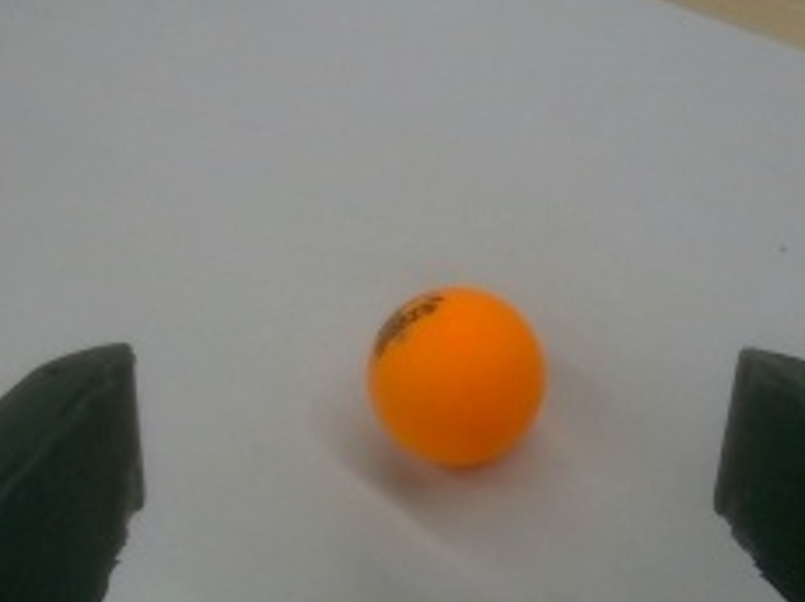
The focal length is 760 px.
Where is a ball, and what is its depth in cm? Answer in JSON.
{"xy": [456, 376], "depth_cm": 16.1}
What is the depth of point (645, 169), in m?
0.257
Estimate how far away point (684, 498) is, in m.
0.180
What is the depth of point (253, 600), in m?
0.167
